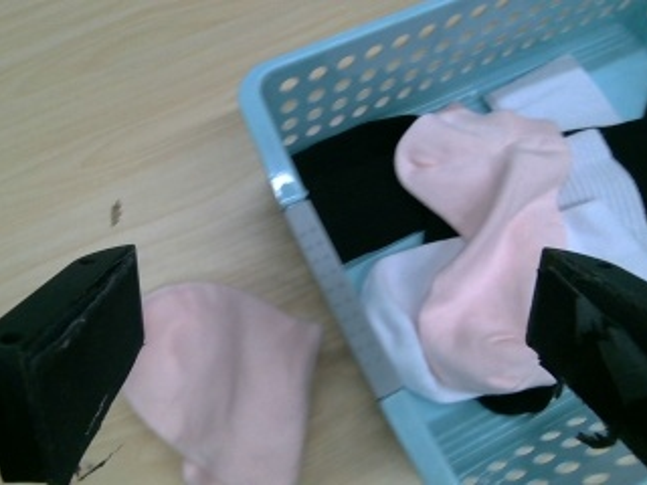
- pixel x=215, y=144 vs the light blue basket at pixel x=322, y=243 depth delta: 10.2cm
- foreground pick, pixel x=290, y=269 vs pixel x=280, y=439: Pixel x=280, y=439
- 3D distance between pixel x=290, y=269 and the light blue basket at pixel x=322, y=243: 8.6cm
- pixel x=43, y=457 depth value: 5.9cm
- pixel x=641, y=45 depth value: 30.9cm
- camera range to pixel x=63, y=148: 26.2cm
- depth of pixel x=352, y=453: 22.6cm
- Distance (pixel x=641, y=45, pixel x=352, y=453): 32.4cm
